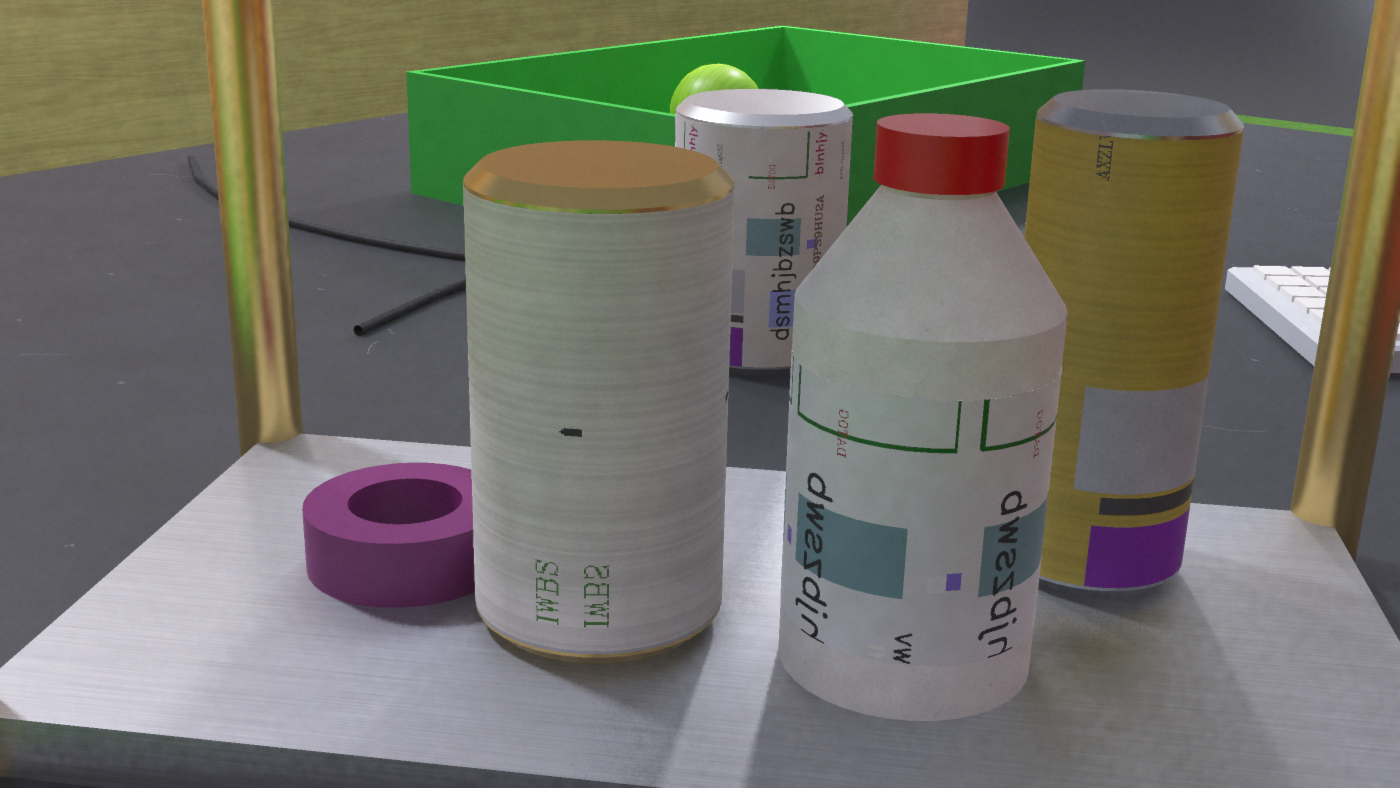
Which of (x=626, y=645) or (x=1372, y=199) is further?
(x=1372, y=199)

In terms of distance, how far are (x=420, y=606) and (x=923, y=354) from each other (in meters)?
0.16

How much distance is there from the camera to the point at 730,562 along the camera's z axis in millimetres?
447

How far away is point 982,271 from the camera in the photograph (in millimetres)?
342

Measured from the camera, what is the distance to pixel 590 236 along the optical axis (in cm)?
34.9

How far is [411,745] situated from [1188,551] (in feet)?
0.79

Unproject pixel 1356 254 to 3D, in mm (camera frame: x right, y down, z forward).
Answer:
(193, -41, 454)

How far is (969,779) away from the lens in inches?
13.64

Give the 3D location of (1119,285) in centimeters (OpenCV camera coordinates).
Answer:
(10.8, -2.8, 39.8)

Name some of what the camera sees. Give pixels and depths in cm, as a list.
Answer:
- can (1129,321): 40.0 cm

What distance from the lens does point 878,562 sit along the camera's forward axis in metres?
0.36

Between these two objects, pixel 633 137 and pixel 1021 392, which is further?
pixel 633 137

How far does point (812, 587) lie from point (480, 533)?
0.09 m

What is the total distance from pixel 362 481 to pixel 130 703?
10.1cm

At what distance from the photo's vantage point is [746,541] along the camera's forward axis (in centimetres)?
46.1

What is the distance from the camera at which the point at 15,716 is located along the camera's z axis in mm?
362

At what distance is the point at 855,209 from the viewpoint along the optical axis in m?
0.88

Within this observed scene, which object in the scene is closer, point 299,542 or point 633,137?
point 299,542
